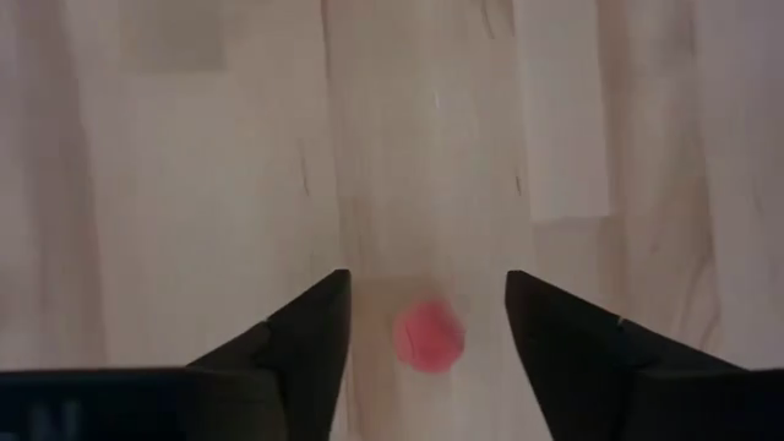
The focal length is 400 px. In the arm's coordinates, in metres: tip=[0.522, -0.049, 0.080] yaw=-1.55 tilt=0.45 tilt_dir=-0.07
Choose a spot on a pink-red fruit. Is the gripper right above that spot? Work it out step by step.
Pink-red fruit: at (428, 337)
Going straight down, the gripper lands at: (411, 281)
Offset right in the image ≈ 0.007 m
Offset up in the image ≈ -0.023 m
Image right, in the arm's axes = (cos(yaw), sin(yaw)) = (cos(-1.55), sin(-1.55)) = (0.021, -1.000)
Image up, in the arm's axes = (-sin(yaw), cos(yaw)) = (1.000, 0.021)
Move = offset right × image right + offset up × image up = 0.007 × (0.021, -1.000) + (-0.023) × (1.000, 0.021) = (-0.023, -0.007) m
New position = tip + move = (0.522, -0.049) + (-0.023, -0.007) = (0.499, -0.056) m
Distance to move = √((-0.023)² + (-0.007)²) = 0.024 m
Lined up (within 0.02 m)? 0.024 ≥ 0.02, so no
